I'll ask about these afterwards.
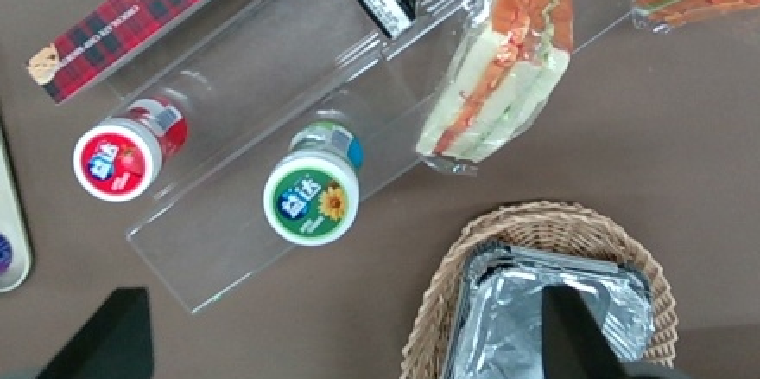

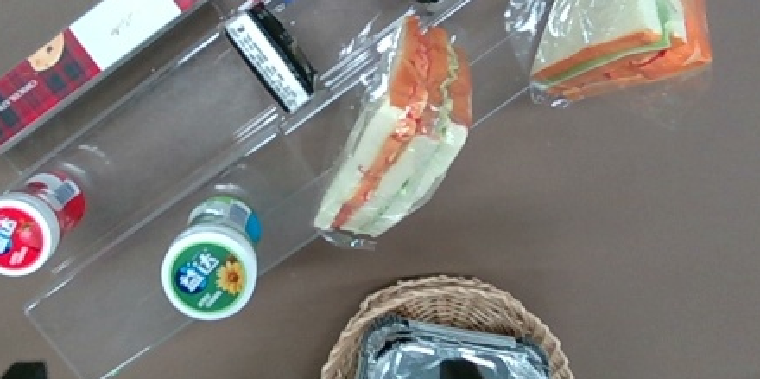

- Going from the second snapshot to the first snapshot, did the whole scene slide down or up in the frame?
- up
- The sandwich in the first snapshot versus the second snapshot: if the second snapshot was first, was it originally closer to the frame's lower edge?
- yes
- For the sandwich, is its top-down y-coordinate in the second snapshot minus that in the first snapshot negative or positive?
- positive
